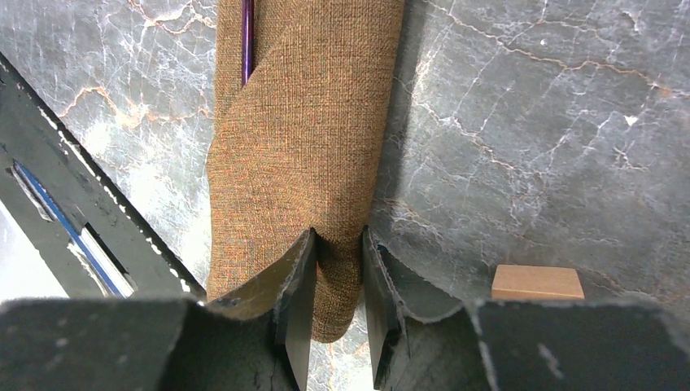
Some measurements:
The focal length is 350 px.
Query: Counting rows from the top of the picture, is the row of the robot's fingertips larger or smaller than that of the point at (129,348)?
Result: smaller
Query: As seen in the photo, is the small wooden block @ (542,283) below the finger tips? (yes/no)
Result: yes
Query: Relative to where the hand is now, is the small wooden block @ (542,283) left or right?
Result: right
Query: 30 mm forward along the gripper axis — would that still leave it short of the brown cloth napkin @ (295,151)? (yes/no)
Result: no
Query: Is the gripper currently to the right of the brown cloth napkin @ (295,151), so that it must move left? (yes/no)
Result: yes
